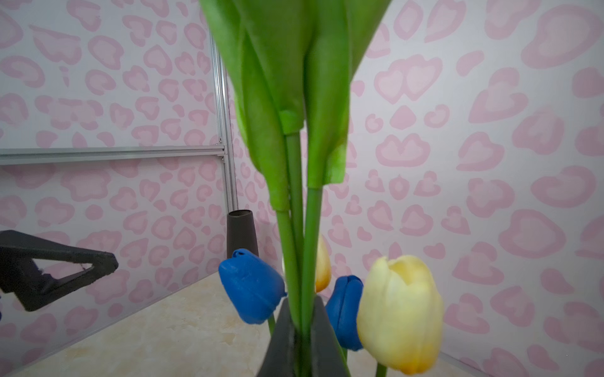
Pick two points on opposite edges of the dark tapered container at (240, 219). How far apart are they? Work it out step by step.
Actual size ~ 7.6 cm
Edges: (227, 234), (255, 232)
Size in pixels = sqrt((255 - 227)**2 + (234 - 232)**2) = 28 px
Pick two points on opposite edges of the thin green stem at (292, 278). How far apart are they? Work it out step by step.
Actual size ~ 4.2 cm
Edges: (283, 211), (299, 330)
Size in pixels = sqrt((299 - 283)**2 + (330 - 211)**2) = 120 px
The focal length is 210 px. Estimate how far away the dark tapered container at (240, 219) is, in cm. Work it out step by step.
Distance = focal length * actual size / size in pixels = 210 * 7.6 / 28 = 57.0 cm
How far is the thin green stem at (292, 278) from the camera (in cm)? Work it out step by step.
Distance = focal length * actual size / size in pixels = 210 * 4.2 / 120 = 7.3 cm
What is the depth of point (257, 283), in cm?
12.4
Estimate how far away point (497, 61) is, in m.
0.33
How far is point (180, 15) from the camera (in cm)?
65.1
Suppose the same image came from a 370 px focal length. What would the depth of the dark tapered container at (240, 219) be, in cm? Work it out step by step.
Distance = focal length * actual size / size in pixels = 370 * 7.6 / 28 = 100.4 cm
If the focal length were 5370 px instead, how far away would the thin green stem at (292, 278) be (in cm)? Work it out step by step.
Distance = focal length * actual size / size in pixels = 5370 * 4.2 / 120 = 187.9 cm
